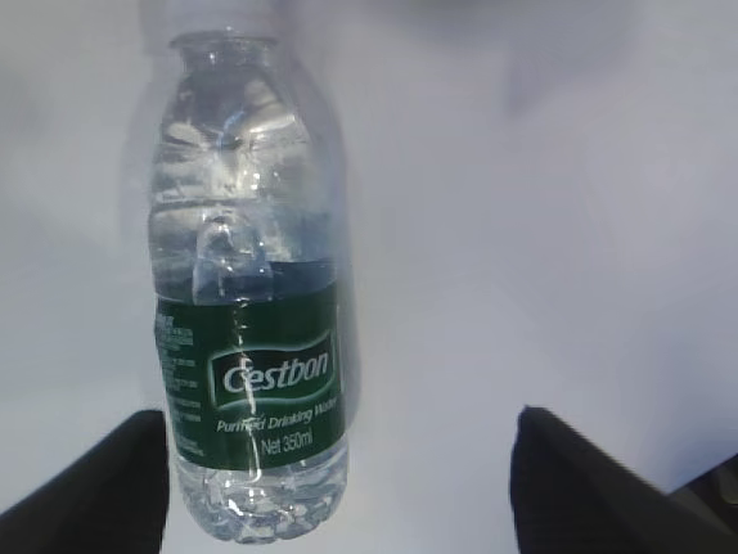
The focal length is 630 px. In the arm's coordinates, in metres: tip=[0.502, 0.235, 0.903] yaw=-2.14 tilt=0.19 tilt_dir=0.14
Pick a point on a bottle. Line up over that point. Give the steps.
Bottle: at (251, 269)
Going straight down, the gripper lands at: (375, 296)
Offset right in the image ≈ -0.035 m
Offset up in the image ≈ 0.021 m
Image right, in the arm's axes = (cos(yaw), sin(yaw)) = (cos(-2.14), sin(-2.14)) = (-0.539, -0.842)
Image up, in the arm's axes = (-sin(yaw), cos(yaw)) = (0.842, -0.539)
Move = offset right * image right + offset up * image up = -0.035 * (-0.539, -0.842) + 0.021 * (0.842, -0.539) = (0.037, 0.018) m
New position = tip + move = (0.502, 0.235) + (0.037, 0.018) = (0.539, 0.253) m
Length of the move = sqrt(0.037^2 + 0.018^2) = 0.041 m
Already lined up (within 0.02 m)? 0.041 >= 0.02, so no
